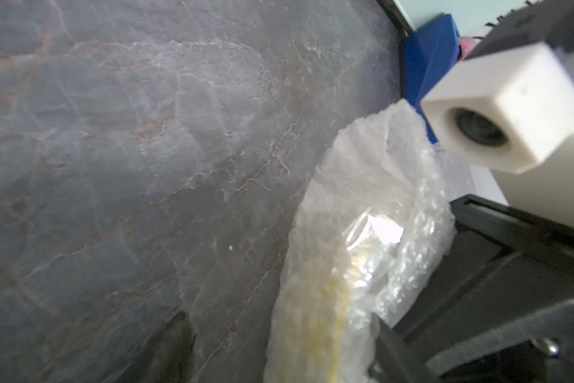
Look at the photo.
The bowl at pixel <345, 291>, left or right of the fingertips, and how much in centimeters? Roughly is fine. Use signs: + is right. Answer: +2
In the eye-in-hand camera, how far vertically is the bowl at pixel <345, 291> from the gripper's approach line in centimeters? Roughly is fine. Positive means up. Answer: +2
